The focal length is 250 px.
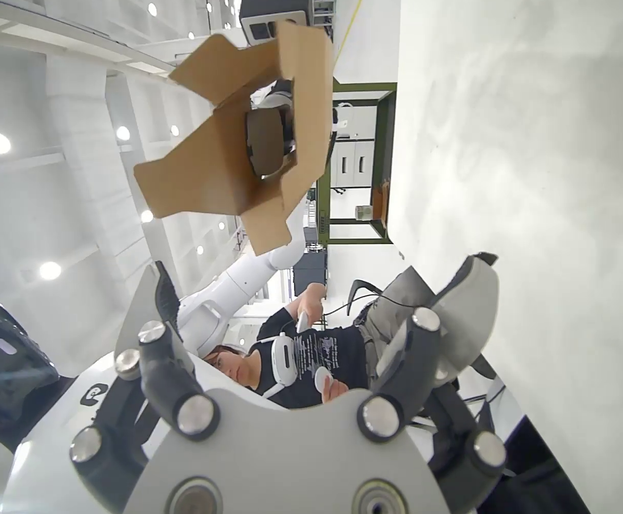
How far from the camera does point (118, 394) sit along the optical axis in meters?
0.07

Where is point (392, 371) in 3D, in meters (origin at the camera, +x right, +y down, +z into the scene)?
(0.022, 0.031, 0.069)

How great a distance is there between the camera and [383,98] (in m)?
1.01

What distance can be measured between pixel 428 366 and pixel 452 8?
489mm

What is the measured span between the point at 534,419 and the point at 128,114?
17.352 ft

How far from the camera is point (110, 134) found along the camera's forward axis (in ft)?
10.79

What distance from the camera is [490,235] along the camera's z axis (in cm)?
30.6

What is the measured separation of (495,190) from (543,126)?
8.5 cm

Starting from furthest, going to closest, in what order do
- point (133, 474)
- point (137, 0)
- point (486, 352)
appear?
1. point (137, 0)
2. point (486, 352)
3. point (133, 474)

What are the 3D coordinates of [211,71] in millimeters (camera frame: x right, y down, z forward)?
(-52, -97, 116)

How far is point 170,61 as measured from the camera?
145.94 inches

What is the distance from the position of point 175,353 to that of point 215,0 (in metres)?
7.12

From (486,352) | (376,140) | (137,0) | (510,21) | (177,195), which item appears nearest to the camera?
(177,195)

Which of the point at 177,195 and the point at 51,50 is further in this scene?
the point at 51,50

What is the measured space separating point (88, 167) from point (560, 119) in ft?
14.70

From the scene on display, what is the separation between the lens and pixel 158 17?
3.69m

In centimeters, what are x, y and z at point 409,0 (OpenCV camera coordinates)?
(19.5, -50.3, 42.5)

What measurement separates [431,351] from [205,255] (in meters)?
6.01

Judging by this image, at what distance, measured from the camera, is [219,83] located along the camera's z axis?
123 mm

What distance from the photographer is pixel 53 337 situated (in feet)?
9.20

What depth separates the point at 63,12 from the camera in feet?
7.69

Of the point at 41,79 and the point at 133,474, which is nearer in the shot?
the point at 133,474
